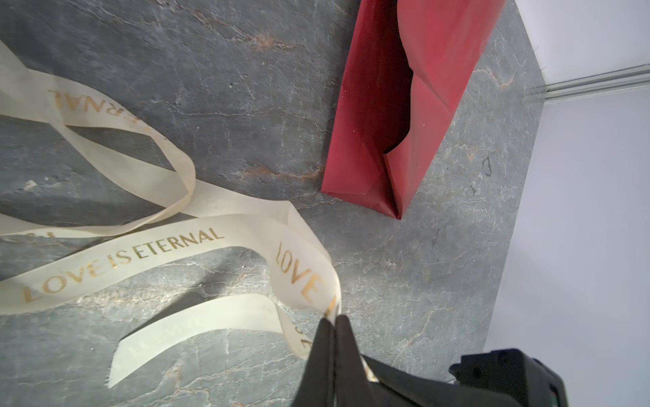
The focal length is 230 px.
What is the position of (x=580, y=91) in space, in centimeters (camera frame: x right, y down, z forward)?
(66.3, -26.9, 60.1)

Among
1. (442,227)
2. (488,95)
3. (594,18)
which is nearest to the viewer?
(442,227)

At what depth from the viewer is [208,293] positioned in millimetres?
189

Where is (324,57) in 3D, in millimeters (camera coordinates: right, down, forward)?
(-5, -130, 222)

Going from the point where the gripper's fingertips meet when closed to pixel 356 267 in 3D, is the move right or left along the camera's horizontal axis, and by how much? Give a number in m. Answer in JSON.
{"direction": "right", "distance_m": 0.034}

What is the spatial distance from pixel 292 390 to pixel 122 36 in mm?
321

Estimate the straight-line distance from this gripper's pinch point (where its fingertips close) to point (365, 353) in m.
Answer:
0.264

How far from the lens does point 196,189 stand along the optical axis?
173mm

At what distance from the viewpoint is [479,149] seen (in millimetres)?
425

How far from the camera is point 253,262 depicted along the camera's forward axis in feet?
0.680

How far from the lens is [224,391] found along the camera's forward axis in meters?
0.206

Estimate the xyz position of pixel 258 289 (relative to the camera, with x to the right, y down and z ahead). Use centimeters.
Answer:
(-6.6, 7.7, 21.3)

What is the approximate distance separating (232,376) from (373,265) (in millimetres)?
186

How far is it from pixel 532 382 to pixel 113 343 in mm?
252

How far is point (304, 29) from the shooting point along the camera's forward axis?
20.8cm

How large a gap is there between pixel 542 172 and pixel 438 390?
0.762 meters

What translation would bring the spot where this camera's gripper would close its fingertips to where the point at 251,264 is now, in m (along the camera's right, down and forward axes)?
(-0.069, 0.003, 0.112)

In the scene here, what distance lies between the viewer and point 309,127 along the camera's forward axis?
0.731ft

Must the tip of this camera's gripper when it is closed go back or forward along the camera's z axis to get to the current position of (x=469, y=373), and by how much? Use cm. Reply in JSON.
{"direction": "forward", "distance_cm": 5.1}

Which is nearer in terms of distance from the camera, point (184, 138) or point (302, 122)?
point (184, 138)

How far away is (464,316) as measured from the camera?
1.563ft

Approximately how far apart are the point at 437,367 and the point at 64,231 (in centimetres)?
54.8

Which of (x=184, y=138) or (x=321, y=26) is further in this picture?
(x=321, y=26)

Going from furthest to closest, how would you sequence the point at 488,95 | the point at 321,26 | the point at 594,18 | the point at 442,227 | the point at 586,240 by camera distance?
the point at 586,240, the point at 594,18, the point at 488,95, the point at 442,227, the point at 321,26

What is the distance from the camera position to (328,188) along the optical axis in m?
0.224

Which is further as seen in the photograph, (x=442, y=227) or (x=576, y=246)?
(x=576, y=246)

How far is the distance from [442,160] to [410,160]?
6.81 inches
